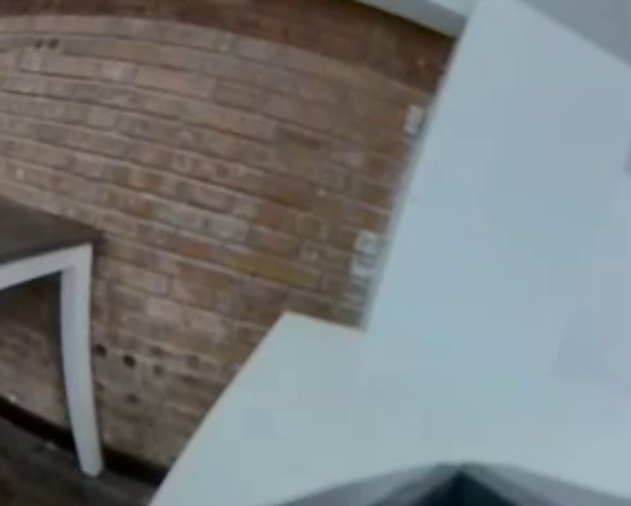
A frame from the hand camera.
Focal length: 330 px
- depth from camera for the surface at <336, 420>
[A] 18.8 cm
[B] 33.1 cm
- B
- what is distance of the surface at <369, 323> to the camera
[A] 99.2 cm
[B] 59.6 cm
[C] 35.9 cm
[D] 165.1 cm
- B
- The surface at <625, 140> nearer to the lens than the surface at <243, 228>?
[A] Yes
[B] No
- A
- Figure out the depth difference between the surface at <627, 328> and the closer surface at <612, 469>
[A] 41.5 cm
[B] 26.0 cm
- A
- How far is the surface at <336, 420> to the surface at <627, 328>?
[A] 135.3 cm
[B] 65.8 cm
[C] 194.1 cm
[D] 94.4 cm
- D
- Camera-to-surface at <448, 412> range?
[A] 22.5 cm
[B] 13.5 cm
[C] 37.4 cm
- C
